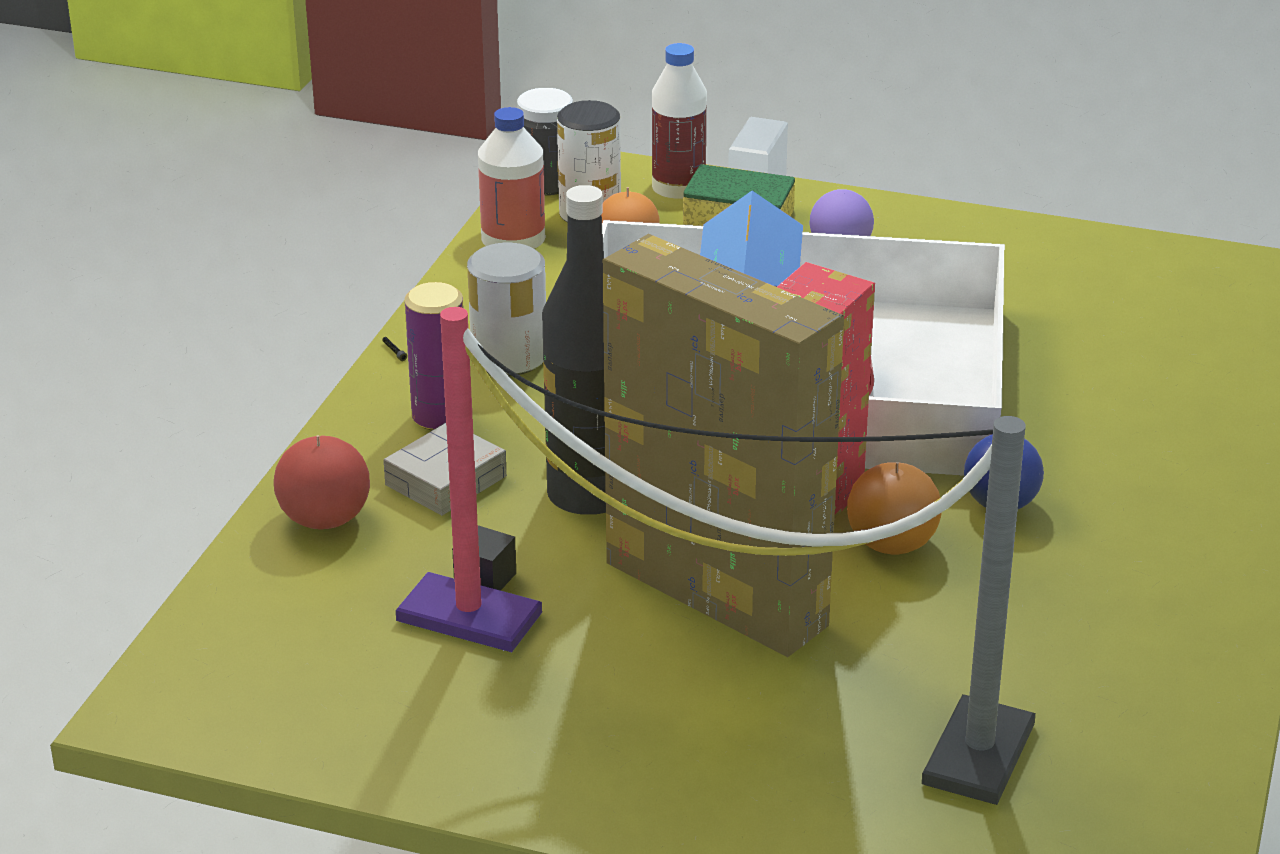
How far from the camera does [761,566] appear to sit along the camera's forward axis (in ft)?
6.64

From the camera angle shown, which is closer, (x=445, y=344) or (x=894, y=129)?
(x=445, y=344)

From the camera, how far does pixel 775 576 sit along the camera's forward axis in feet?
6.62

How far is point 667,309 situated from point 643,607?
282 mm

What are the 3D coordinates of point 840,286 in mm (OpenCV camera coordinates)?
(170, -119, 2130)

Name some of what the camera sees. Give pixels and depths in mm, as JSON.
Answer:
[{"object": "can", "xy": [588, 149], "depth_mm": 2605}]

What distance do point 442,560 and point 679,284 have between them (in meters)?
0.37

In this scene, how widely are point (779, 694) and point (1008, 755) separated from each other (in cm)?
19.5

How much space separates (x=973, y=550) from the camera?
85.67 inches

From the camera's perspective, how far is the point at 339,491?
2.16 m

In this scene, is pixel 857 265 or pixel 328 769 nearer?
pixel 328 769

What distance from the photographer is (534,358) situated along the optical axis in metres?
2.41

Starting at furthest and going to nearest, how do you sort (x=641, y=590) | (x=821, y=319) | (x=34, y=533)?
(x=34, y=533)
(x=641, y=590)
(x=821, y=319)

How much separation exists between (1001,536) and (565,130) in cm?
93.8

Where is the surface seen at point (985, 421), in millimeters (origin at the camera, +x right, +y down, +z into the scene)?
(308, -5, 2237)

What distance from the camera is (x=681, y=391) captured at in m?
2.00

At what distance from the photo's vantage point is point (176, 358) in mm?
3959

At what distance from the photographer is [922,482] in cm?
214.1
